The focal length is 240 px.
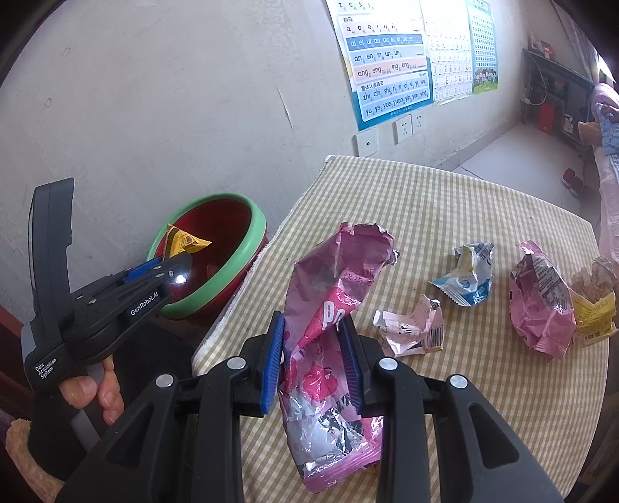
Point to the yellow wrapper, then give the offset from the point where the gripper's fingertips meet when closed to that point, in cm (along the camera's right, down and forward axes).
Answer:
(186, 242), offset (-12.0, -5.5, 7.9)

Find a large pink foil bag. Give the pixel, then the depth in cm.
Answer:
[333, 294], 10.9 cm

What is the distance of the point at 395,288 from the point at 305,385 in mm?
180

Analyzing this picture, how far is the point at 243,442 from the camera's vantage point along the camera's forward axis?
7.32 inches

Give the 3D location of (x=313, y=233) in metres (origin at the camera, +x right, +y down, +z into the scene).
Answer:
(0.006, -0.039, 0.331)

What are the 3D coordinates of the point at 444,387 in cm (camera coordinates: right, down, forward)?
(4.6, 4.3, 6.3)

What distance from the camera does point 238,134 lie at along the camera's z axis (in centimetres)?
45.6

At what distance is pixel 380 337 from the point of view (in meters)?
0.222

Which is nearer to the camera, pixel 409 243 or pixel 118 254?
pixel 409 243

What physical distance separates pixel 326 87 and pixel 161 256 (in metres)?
0.539

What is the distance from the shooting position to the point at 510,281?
0.194 metres

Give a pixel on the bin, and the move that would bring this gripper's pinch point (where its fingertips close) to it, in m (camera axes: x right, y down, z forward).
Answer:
(255,232), offset (-0.075, -0.076, 0.192)

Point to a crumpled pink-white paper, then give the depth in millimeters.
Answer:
(414, 329), 184 millimeters

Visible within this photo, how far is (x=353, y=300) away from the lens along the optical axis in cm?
11.0

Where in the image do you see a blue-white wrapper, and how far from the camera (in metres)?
[466,277], 0.201 metres

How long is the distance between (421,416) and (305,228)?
12.13 inches

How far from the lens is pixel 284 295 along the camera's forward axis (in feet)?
0.934

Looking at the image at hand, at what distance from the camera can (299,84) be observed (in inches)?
17.39

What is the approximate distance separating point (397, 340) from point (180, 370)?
0.790ft

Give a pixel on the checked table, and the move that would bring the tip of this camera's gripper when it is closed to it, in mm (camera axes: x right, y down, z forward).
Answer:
(445, 201), offset (198, -124, 173)

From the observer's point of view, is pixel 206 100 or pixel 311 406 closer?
pixel 311 406

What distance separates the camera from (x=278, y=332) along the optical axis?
0.337ft
